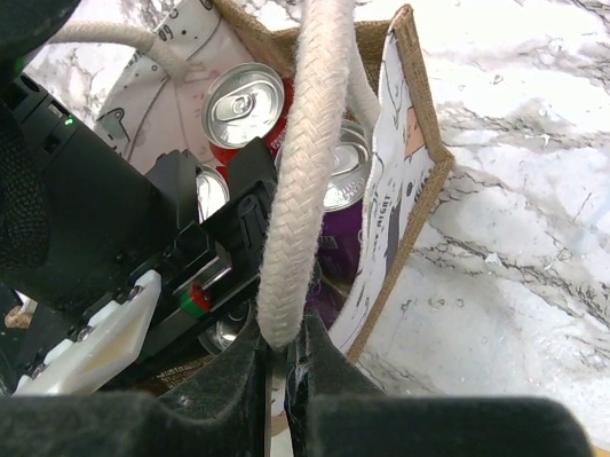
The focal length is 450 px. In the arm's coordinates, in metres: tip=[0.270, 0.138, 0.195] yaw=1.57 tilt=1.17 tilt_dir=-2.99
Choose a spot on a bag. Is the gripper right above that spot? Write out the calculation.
Bag: pixel (150, 113)
Going straight down, the gripper lands at: (382, 348)
Error right in the image ≈ -0.108 m
Error up in the image ≈ 0.131 m
Image right, in the arm's axes = (cos(yaw), sin(yaw)) = (cos(1.57), sin(1.57)) = (0.001, 1.000)
Image up, in the arm's axes = (-sin(yaw), cos(yaw)) = (-1.000, 0.001)
Move = error right × image right + error up × image up = -0.108 × (0.001, 1.000) + 0.131 × (-1.000, 0.001) = (-0.131, -0.108) m
Target = tip + move = (0.270, 0.138) + (-0.131, -0.108) = (0.139, 0.030) m
Distance to move = √((-0.131)² + (-0.108)²) = 0.170 m
Lined up (within 0.02 m)? 0.170 ≥ 0.02, so no
